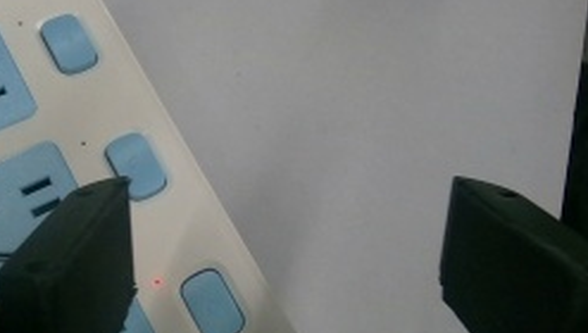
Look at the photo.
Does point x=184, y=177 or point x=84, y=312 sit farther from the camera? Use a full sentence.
Between point x=84, y=312 and point x=184, y=177, the one that lies farther from the camera is point x=184, y=177.
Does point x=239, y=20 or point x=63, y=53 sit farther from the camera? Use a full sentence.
Between point x=63, y=53 and point x=239, y=20, the one that lies farther from the camera is point x=239, y=20.
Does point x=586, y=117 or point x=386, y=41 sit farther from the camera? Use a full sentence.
Between point x=386, y=41 and point x=586, y=117, the one that lies farther from the camera is point x=586, y=117.
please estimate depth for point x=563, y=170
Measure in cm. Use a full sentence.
The image puts point x=563, y=170 at a depth of 20.8cm.
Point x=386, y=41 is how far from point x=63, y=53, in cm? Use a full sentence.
distance from point x=63, y=53 to point x=386, y=41 is roughly 12.4cm
